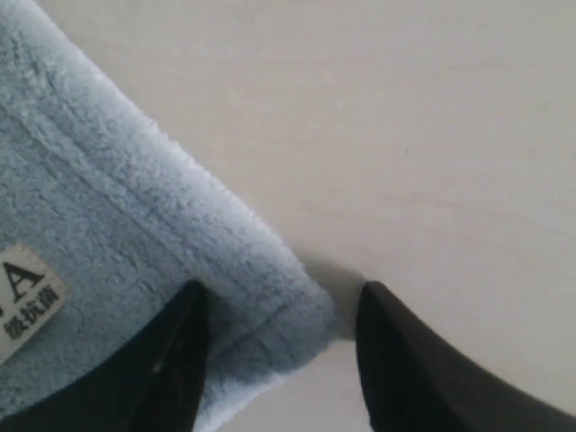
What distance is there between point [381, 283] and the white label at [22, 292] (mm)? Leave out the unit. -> 90
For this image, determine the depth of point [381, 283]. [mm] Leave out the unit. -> 116
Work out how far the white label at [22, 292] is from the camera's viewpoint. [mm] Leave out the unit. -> 111
